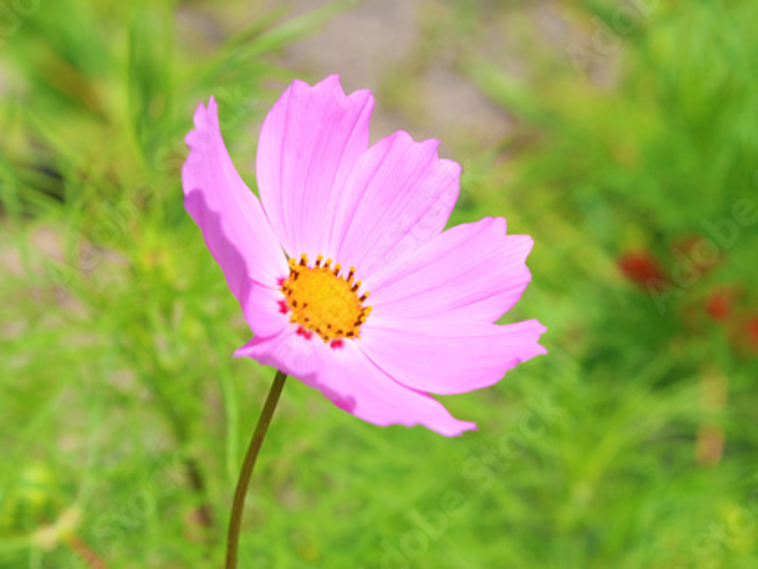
- the pink cosmos flower at <360, 261> span (millimeters): 68
- longest extent of the pink petal at <352, 382> (millimeters): 36
- the flower disc florets at <323, 300> span across (millimeters): 17
